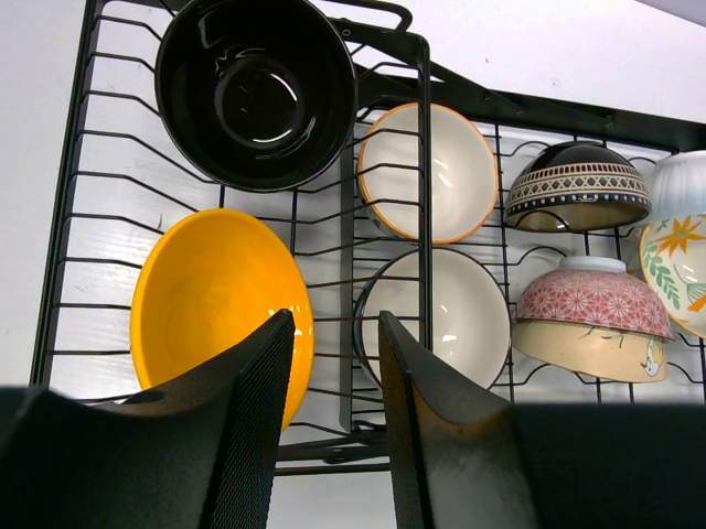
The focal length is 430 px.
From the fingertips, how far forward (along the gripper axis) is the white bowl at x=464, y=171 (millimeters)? 203 mm.
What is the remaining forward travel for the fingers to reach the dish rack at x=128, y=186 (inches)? 7.5 in.
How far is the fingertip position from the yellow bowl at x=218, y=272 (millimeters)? 121 mm.
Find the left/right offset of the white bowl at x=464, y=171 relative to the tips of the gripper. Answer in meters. 0.096 m to the right.
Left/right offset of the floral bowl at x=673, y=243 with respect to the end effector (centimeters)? 31.4 cm to the right.
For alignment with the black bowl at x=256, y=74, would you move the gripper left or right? Left.
